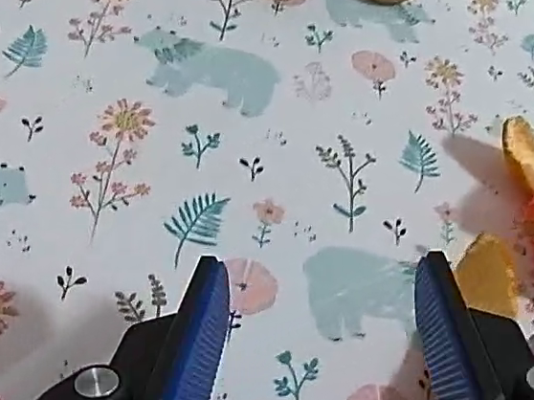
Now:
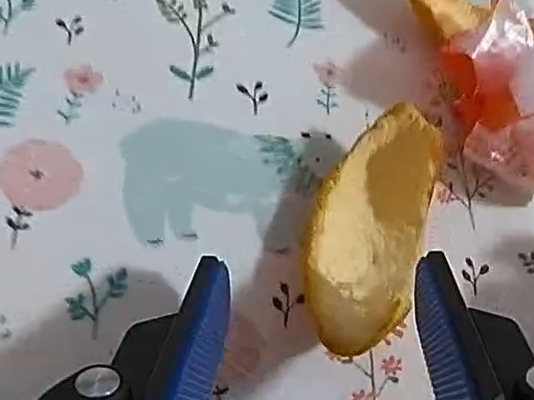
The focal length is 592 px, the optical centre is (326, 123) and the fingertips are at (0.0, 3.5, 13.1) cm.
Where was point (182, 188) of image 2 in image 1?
[351, 300]
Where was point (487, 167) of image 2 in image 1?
out of view
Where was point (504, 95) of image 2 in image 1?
out of view
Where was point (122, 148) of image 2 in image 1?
[305, 268]
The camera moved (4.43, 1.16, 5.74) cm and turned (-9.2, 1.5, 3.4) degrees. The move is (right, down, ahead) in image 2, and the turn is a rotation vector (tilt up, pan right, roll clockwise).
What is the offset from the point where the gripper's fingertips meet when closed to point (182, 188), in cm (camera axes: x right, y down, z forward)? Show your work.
In image 1: (351, 300)
Lens distortion: small
With the camera's turn undone = (351, 300) rotated by (9.2, -1.5, -3.4) degrees = (342, 199)
Disparity in x = 342 - 182 = 160 px
Pixels from centre = 342 - 326 = 16 px
Depth = (focal length × move right - pixels from centre × move ahead) / disparity = (592 × 4.43 - 16 × 5.74) / 160 = (2622.56 - 91.84) / 160 = 2530.72 / 160 = 15.8 cm
Right of the camera = (x - centre x) × depth / focal length = (182 - 326) × 15.8 / 592 = -3.8 cm
Down from the camera = (y - centre y) × depth / focal length = (188 - 123) × 15.8 / 592 = 1.7 cm
Offset = (right, down, depth) - fingertips = (-3.8, 1.7, 15.8) - (0.0, 3.5, 13.1) = (-3.8, -1.8, 2.7) cm
Would the fingertips close on that exact spot? no
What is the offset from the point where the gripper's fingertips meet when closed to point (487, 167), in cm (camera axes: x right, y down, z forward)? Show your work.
In image 1: out of view, so can't triangulate
Depth by eye ≈ 17.0 cm
Right of the camera ≈ 4.8 cm
Down from the camera ≈ 1.3 cm
Offset = (right, down, depth) - fingertips = (4.8, 1.3, 17.0) - (0.0, 3.5, 13.1) = (4.8, -2.2, 3.9) cm
Would the fingertips close on that exact spot? no
